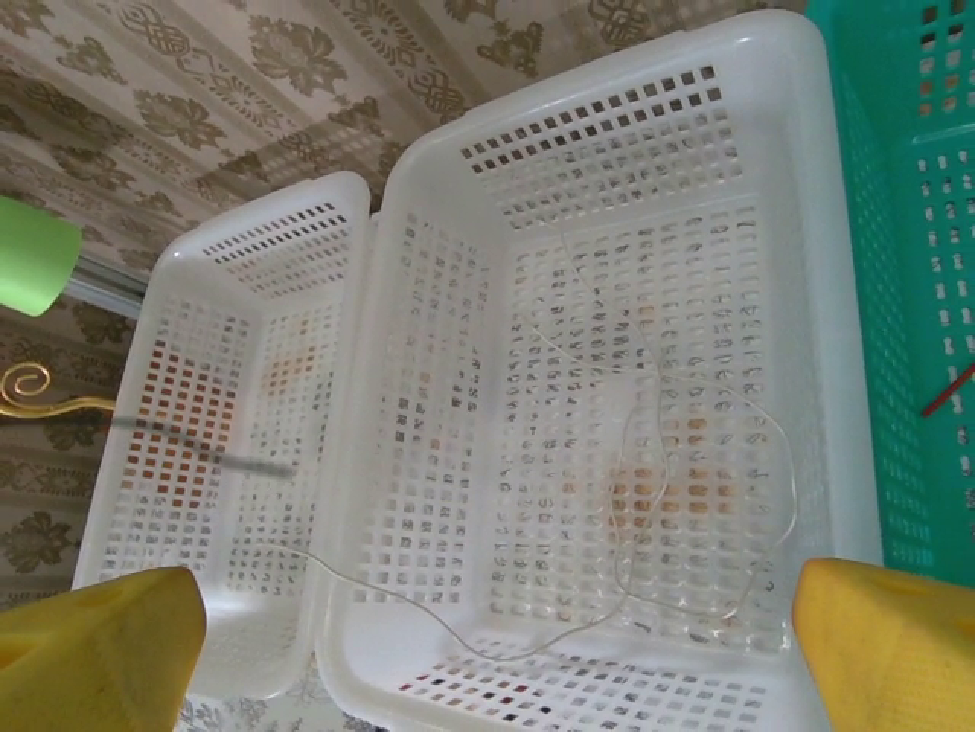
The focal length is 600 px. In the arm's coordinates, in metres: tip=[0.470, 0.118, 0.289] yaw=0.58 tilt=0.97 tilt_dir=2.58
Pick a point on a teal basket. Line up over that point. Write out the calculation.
Teal basket: pixel (902, 54)
Where the gripper would land: (764, 608)
Error right in the picture: about 0.123 m
Error up in the picture: about 0.253 m
Picture right, in the arm's axes = (cos(yaw), sin(yaw)) = (cos(0.58), sin(0.58)) = (0.836, 0.548)
Picture up, in the arm's axes = (-sin(yaw), cos(yaw)) = (-0.548, 0.836)
Move = error right * picture right + error up * picture up = 0.123 * (0.836, 0.548) + 0.253 * (-0.548, 0.836) = (-0.036, 0.279) m
New position = tip + move = (0.470, 0.118) + (-0.036, 0.279) = (0.434, 0.397) m
Distance to move = sqrt((-0.036)^2 + 0.279^2) = 0.281 m
Lined up to begin with (within 0.02 m)? 0.281 >= 0.02, so no
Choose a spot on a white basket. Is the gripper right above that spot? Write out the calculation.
White basket: pixel (678, 156)
Where the gripper would land: (764, 608)
Error right in the picture: about 0.006 m (measured in the arm's xy plane; from this camera angle, the point appears left of the landing spot)
Error up in the picture: about 0.255 m
Picture right, in the arm's axes = (cos(yaw), sin(yaw)) = (cos(0.58), sin(0.58)) = (0.836, 0.548)
Picture up, in the arm's axes = (-sin(yaw), cos(yaw)) = (-0.548, 0.836)
Move = error right * picture right + error up * picture up = 0.006 * (0.836, 0.548) + 0.255 * (-0.548, 0.836) = (-0.135, 0.216) m
New position = tip + move = (0.470, 0.118) + (-0.135, 0.216) = (0.335, 0.334) m
Distance to move = sqrt((-0.135)^2 + 0.216^2) = 0.255 m
Lined up (within 0.02 m)? 0.255 >= 0.02, so no
